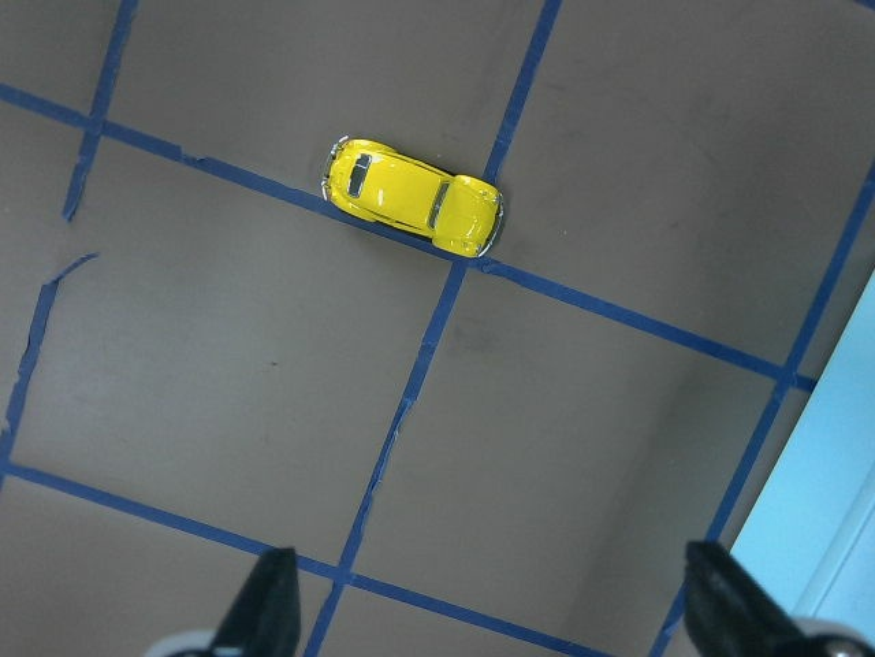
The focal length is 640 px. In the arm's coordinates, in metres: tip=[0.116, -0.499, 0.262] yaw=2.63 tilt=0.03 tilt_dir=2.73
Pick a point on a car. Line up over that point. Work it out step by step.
Car: at (375, 184)
Spot straight below the gripper: (446, 371)
Offset right in the image ≈ -0.042 m
Offset up in the image ≈ 0.120 m
Image right, in the arm's axes = (cos(yaw), sin(yaw)) = (cos(2.63), sin(2.63)) = (-0.872, 0.490)
Image up, in the arm's axes = (-sin(yaw), cos(yaw)) = (-0.490, -0.872)
Move = offset right × image right + offset up × image up = -0.042 × (-0.872, 0.490) + 0.120 × (-0.490, -0.872) = (-0.022, -0.125) m
Target = tip + move = (0.116, -0.499) + (-0.022, -0.125) = (0.094, -0.624) m
Distance to move = √((-0.022)² + (-0.125)²) = 0.127 m
Lined up before the move (within 0.02 m)? 0.127 ≥ 0.02, so no
